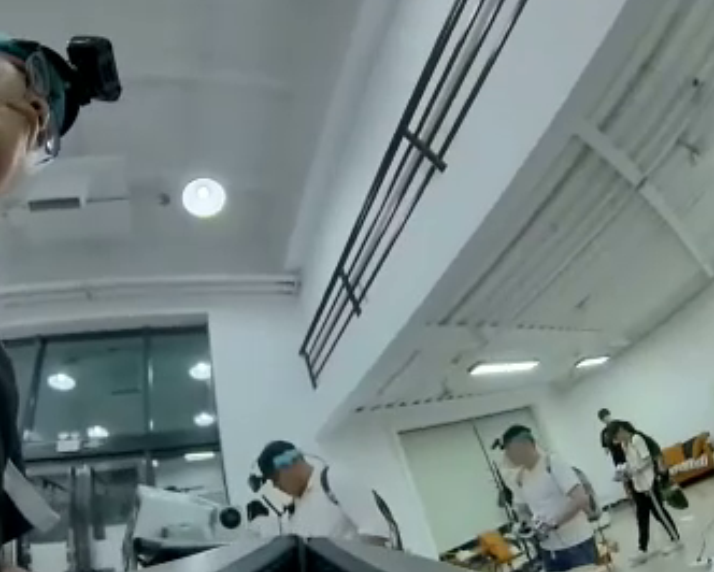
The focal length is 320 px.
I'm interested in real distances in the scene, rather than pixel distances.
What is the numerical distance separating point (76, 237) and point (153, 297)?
137.1cm

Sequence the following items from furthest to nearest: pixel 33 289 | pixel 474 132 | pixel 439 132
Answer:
pixel 33 289 > pixel 439 132 > pixel 474 132

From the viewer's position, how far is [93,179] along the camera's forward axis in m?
3.248

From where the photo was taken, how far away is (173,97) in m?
3.292

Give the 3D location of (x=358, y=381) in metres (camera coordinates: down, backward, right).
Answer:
(0.863, -2.895, 0.023)

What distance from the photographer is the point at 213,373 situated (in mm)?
3766

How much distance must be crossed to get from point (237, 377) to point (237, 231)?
219.3 cm

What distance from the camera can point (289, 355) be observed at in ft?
14.307

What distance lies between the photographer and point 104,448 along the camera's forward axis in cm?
271.3

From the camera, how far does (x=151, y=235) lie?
4.226 meters

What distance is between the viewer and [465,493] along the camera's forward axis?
157.21 inches

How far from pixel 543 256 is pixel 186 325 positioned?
4475 millimetres

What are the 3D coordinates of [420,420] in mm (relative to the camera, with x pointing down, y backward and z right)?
(1922, -4514, 984)

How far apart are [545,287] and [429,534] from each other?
314.3 centimetres

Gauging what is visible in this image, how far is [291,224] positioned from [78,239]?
3.029 m

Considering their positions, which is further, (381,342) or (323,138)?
(323,138)

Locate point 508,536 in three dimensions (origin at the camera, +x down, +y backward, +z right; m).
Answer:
(3.264, -3.509, 2.281)

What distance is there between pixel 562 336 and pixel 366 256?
3.031 meters

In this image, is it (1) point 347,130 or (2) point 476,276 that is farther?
(1) point 347,130

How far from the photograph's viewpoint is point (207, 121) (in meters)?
3.625

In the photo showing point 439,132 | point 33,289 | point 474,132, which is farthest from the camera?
point 33,289

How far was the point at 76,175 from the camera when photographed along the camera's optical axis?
3.109 m

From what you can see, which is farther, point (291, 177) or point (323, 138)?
point (291, 177)
